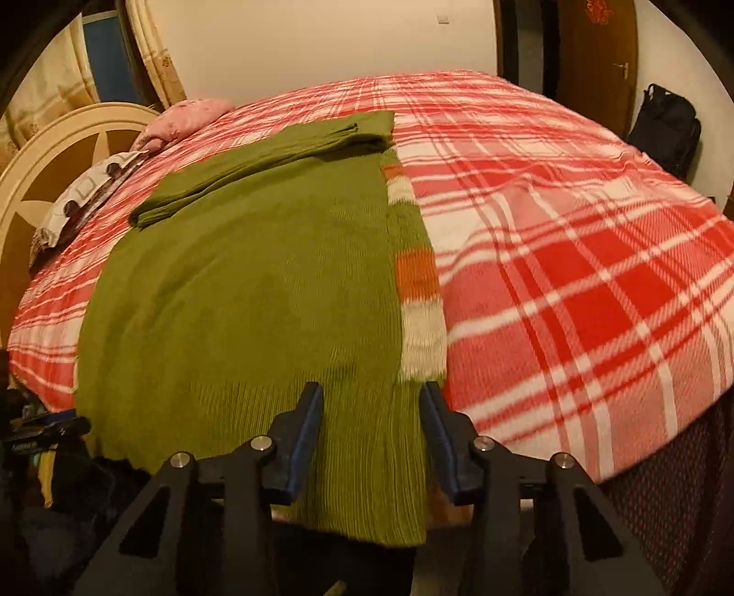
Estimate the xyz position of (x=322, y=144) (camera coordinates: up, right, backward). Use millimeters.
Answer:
(205, -57, -289)

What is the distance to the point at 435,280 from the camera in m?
0.15

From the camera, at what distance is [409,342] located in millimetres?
132

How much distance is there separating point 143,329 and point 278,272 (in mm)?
137

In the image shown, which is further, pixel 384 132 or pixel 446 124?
pixel 446 124

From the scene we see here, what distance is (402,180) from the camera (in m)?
0.22

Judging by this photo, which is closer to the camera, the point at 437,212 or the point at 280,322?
the point at 280,322

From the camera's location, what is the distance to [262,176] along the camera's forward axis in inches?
10.82

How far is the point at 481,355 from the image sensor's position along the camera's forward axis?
0.395 ft

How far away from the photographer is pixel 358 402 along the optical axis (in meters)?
0.12

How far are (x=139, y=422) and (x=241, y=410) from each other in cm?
9.6

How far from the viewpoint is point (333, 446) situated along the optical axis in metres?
0.11

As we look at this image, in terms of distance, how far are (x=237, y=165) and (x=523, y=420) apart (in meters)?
0.38

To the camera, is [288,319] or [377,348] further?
[288,319]

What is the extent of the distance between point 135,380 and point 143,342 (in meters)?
0.03

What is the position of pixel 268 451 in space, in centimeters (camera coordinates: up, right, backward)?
(-4.0, -3.0, -7.2)

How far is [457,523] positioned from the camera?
3.53 inches

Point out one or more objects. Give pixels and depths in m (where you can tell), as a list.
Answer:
- sweater (248, 294): 0.177 m
- folded sleeve (271, 156): 0.285 m
- cream headboard (51, 156)
